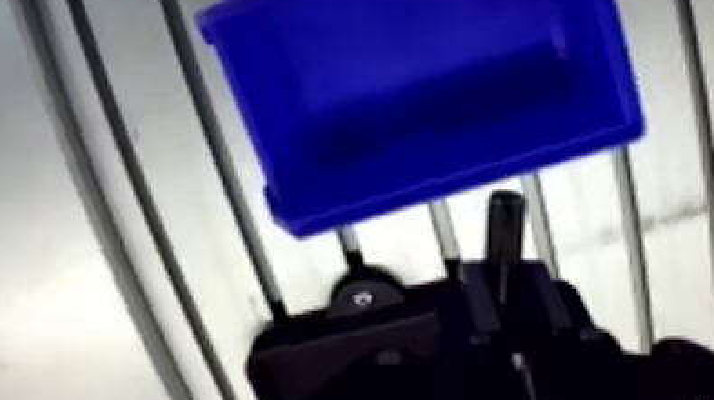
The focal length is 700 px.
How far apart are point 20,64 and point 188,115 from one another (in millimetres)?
97

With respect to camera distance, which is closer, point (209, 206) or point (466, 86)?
point (466, 86)

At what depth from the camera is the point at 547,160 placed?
10.80 inches

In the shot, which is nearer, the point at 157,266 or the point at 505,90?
the point at 505,90

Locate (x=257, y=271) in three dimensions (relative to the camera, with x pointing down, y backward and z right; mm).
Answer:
(39, -378, -55)

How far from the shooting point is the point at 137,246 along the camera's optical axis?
37.8 centimetres

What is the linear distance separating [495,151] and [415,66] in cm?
7.0

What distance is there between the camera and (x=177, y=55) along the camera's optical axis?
13.41 inches

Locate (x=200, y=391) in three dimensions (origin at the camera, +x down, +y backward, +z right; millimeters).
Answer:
(116, -407, -96)

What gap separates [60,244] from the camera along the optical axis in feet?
1.209

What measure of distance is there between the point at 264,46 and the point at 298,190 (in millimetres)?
70

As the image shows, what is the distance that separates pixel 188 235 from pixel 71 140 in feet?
0.270

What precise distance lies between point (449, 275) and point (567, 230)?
6.8 cm

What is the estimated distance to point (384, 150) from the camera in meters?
0.329

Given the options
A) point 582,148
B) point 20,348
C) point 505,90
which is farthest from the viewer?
point 20,348

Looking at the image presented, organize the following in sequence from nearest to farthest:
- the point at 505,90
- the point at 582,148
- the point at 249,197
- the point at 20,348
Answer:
the point at 582,148, the point at 505,90, the point at 249,197, the point at 20,348

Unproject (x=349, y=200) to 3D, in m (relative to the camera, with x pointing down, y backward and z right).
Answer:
(0.000, -0.292, -0.003)

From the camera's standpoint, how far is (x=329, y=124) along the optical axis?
34.5 cm

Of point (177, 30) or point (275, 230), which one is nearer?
point (177, 30)

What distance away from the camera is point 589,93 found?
303 mm

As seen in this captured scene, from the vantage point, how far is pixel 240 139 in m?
0.354

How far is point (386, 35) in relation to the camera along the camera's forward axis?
12.99 inches
